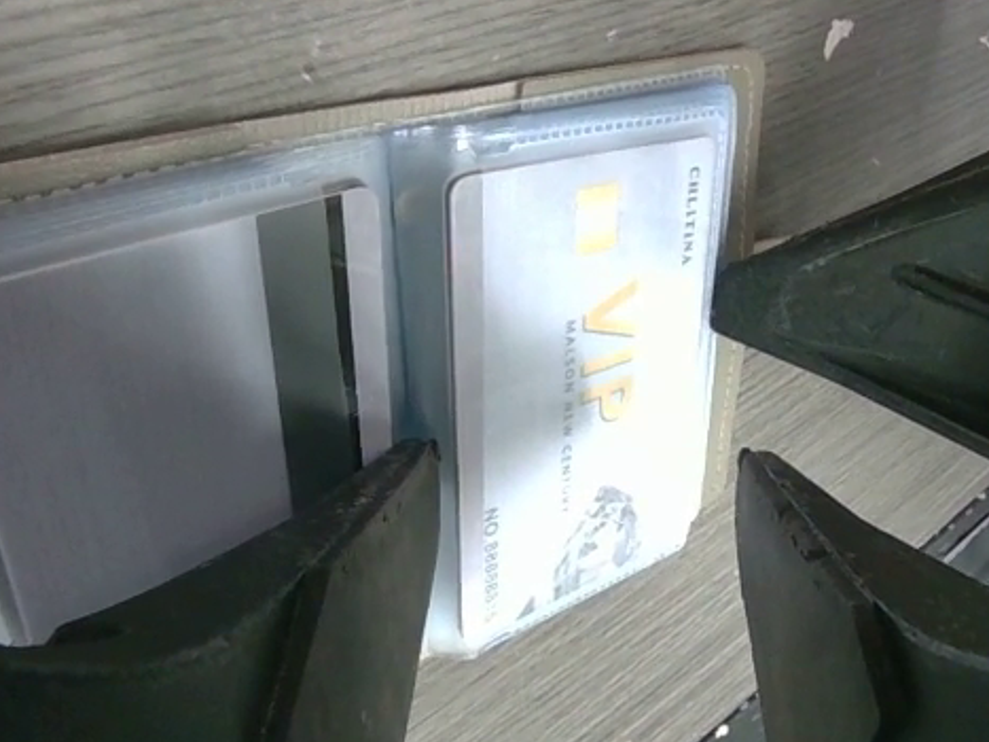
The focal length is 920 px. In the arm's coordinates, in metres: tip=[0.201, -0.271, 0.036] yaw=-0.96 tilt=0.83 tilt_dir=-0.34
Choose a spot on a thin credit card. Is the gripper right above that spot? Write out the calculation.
Thin credit card: at (581, 234)
Where the gripper would land: (539, 435)
Error right in the picture: about 0.009 m
Error up in the picture: about 0.034 m
Picture right, in the arm's axes = (cos(yaw), sin(yaw)) = (cos(-0.96), sin(-0.96)) = (0.574, -0.819)
Picture up, in the arm's axes = (-sin(yaw), cos(yaw)) = (0.819, 0.574)
Move = error right * picture right + error up * picture up = 0.009 * (0.574, -0.819) + 0.034 * (0.819, 0.574) = (0.033, 0.012) m
Goal = tip + move = (0.201, -0.271) + (0.033, 0.012) = (0.234, -0.259) m
Length of the move = sqrt(0.033^2 + 0.012^2) = 0.035 m
Lined up (within 0.02 m)? 0.035 >= 0.02, so no
